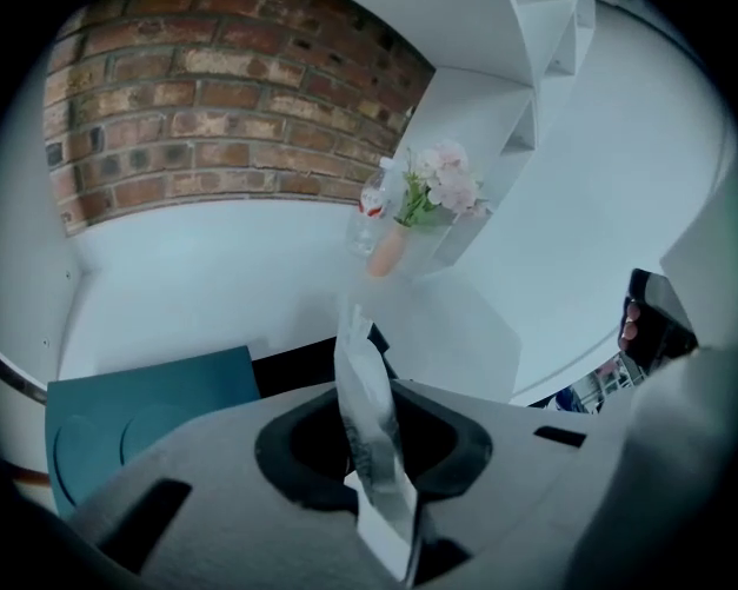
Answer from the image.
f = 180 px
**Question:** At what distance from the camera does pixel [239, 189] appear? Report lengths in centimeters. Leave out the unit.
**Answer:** 30.3

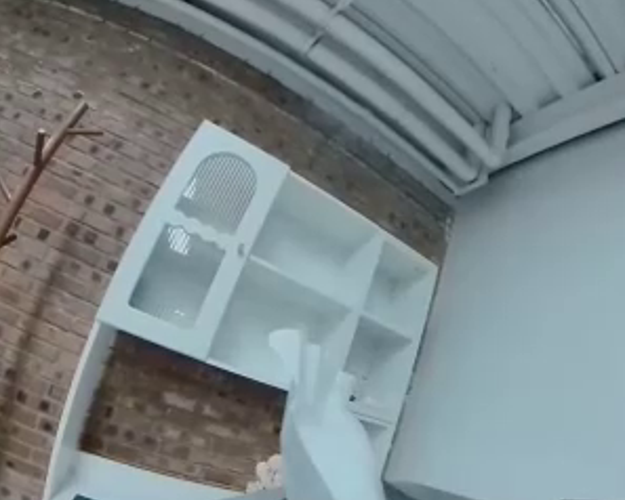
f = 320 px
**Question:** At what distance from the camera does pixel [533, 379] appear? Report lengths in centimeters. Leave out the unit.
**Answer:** 95.2

